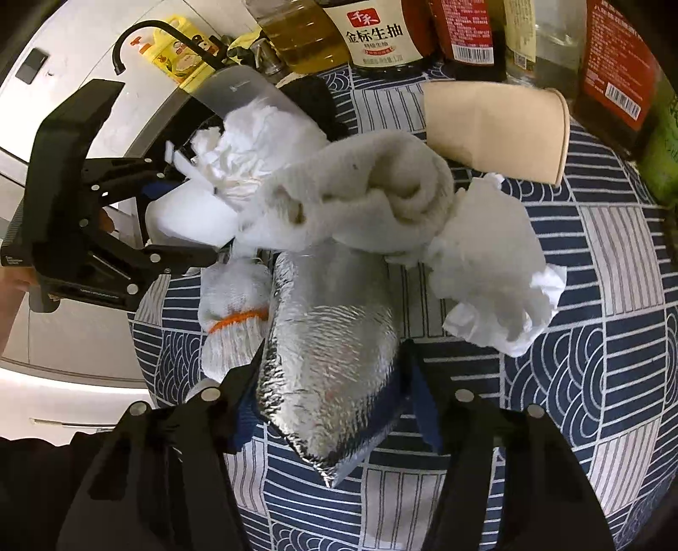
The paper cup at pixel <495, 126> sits 0.085 meters from the camera.
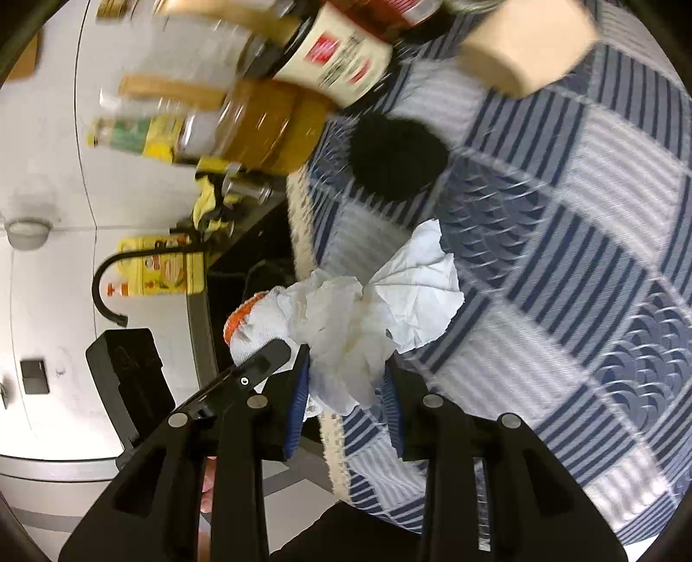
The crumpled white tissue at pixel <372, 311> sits 0.127 meters from the camera.
